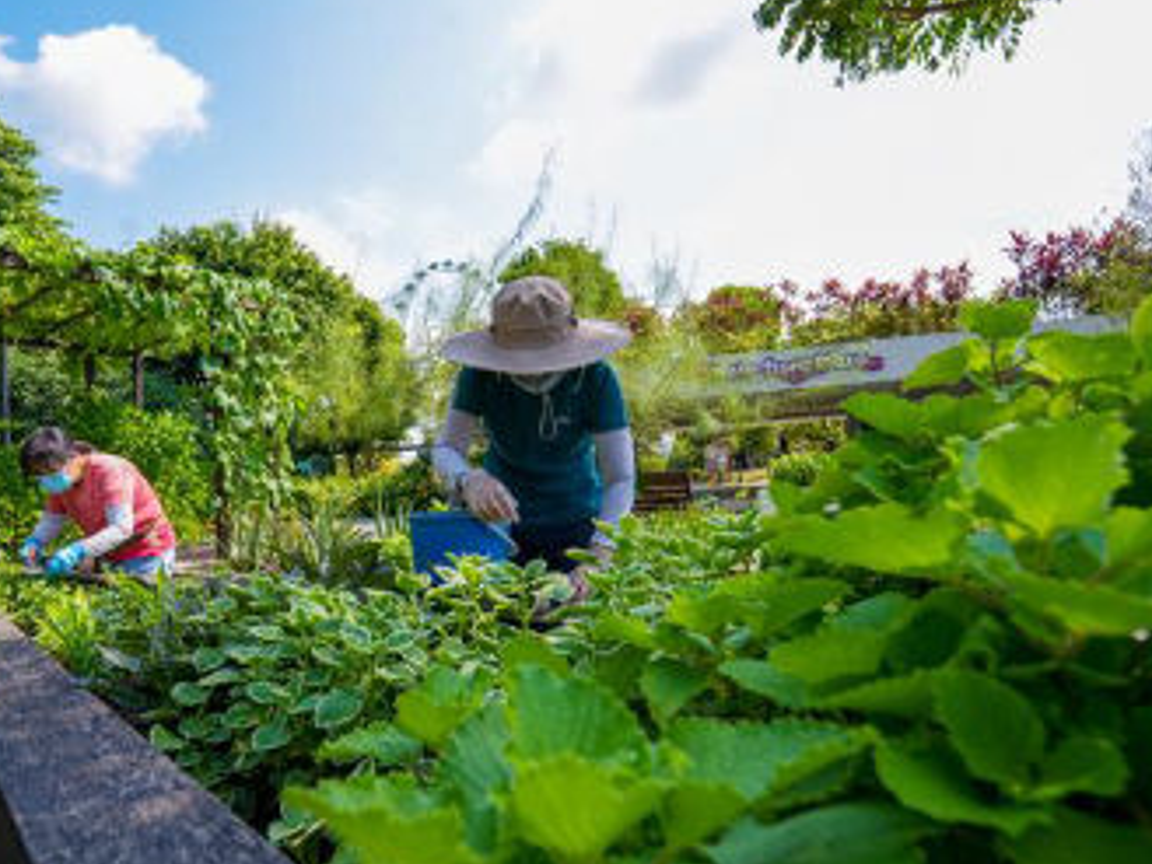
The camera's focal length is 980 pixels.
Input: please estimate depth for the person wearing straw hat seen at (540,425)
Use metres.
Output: Close to 2.3 metres.
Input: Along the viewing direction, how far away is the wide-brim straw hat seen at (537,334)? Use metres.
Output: The depth is 2.2 metres.
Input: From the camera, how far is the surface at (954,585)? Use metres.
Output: Depth: 0.7 metres.
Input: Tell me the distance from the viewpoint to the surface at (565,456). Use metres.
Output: 2.3 metres or so.
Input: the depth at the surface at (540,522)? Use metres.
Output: Somewhere near 2.3 metres.
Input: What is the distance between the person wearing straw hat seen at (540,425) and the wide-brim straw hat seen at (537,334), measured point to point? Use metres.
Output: Close to 0.2 metres.
